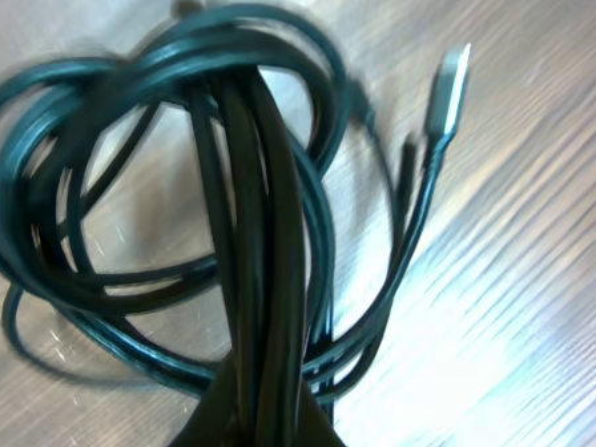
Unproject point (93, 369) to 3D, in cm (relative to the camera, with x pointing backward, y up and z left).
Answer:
(-22.5, -7.8, 11.0)

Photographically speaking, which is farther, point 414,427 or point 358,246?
point 414,427

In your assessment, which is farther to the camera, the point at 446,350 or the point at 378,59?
the point at 446,350

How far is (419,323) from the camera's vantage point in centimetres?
24.9

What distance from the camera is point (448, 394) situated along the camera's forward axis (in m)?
0.26

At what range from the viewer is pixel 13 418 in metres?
0.22

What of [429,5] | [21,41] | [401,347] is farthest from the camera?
[401,347]

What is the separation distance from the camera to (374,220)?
0.23 m

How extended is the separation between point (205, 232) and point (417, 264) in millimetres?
116

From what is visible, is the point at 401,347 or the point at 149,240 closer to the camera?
the point at 149,240

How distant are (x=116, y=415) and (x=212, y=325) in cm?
7.4

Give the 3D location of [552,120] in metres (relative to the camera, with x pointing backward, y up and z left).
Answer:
(-0.239, 0.055, -0.136)

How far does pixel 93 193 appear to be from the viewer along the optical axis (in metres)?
0.21

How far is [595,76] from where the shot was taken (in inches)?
9.38

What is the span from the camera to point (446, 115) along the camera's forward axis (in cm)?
22.9

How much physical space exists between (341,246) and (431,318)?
0.07 meters

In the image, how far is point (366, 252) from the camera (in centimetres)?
23.6

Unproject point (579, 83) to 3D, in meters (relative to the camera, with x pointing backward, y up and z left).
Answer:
(-0.238, 0.075, -0.149)

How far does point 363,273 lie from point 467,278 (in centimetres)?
6.0

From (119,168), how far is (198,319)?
8.9cm

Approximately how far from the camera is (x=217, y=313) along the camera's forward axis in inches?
9.02

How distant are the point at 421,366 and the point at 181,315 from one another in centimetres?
13.9

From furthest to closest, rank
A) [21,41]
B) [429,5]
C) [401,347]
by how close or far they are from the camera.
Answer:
[401,347], [429,5], [21,41]
